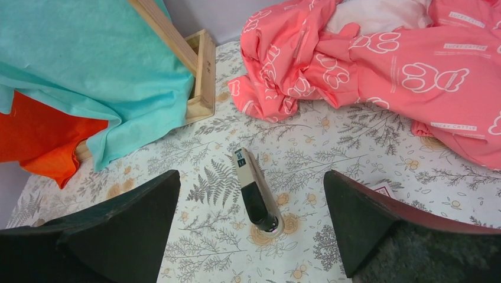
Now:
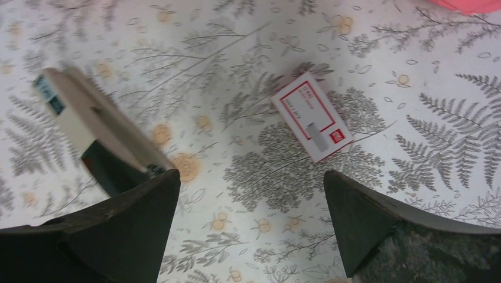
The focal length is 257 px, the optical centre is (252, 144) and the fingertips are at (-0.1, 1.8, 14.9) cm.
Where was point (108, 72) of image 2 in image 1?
[267, 159]
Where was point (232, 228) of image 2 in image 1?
[307, 280]
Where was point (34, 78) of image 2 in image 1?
[229, 153]
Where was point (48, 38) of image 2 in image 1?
[246, 138]
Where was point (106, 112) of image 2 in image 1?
[258, 177]
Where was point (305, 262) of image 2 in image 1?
out of view
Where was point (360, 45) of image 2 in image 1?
[423, 177]
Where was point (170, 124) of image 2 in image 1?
[290, 194]
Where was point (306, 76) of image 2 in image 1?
[384, 184]
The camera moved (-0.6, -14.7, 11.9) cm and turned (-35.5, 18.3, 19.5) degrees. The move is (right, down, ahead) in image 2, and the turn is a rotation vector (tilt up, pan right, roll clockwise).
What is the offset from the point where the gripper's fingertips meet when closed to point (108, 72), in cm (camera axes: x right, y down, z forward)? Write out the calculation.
Same point in image 1: (267, 159)
Lens distortion: small
Corrected for the turn = (267, 159) rotated by (35.5, -18.3, -19.5) degrees = (150, -9)
Parallax in y = -9 - 72 = -81 px
Pixels from centre = -9 - 144 = -153 px
Depth = (focal length * move down - pixels from centre * move ahead) / parallax = (257 * (-14.7) - (-153) * 11.9) / (-81) = (-3777.9 - (-1820.7)) / (-81) = -1957.2 / (-81) = 24.2 cm
Right of the camera: about -13.8 cm
Down from the camera: about -6.9 cm
From the fingertips = (right, down, depth) - fingertips = (-13.8, -6.9, 24.2) - (-0.1, 1.8, 14.9) = (-13.7, -8.7, 9.3) cm
Is that point where the fingertips would close? no
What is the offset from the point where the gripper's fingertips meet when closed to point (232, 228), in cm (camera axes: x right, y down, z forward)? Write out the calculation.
Same point in image 1: (307, 280)
Lens distortion: small
Corrected for the turn = (307, 280) rotated by (35.5, -18.3, -19.5) degrees = (233, 101)
Parallax in y = 101 - 228 = -127 px
Pixels from centre = 101 - 144 = -43 px
Depth = (focal length * move down - pixels from centre * move ahead) / parallax = (257 * (-14.7) - (-43) * 11.9) / (-127) = (-3777.9 - (-511.7)) / (-127) = -3266.2 / (-127) = 25.7 cm
Right of the camera = (x - centre x) * depth / focal length = (232 - 252) * 25.7 / 257 = -2.0 cm
Down from the camera = (y - centre y) * depth / focal length = (228 - 144) * 25.7 / 257 = 8.4 cm
From the fingertips = (right, down, depth) - fingertips = (-2.0, 8.4, 25.7) - (-0.1, 1.8, 14.9) = (-1.9, 6.6, 10.8) cm
Is that point where the fingertips would close? no
